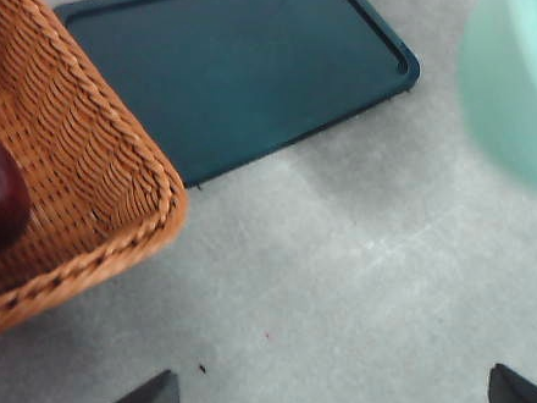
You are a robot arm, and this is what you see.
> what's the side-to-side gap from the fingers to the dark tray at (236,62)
0.078 metres to the left
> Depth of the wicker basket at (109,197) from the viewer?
0.318 metres
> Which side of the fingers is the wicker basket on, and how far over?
0.131 metres to the left
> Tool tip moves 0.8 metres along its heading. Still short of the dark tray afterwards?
Nope
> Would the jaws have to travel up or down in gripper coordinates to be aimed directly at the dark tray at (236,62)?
Up
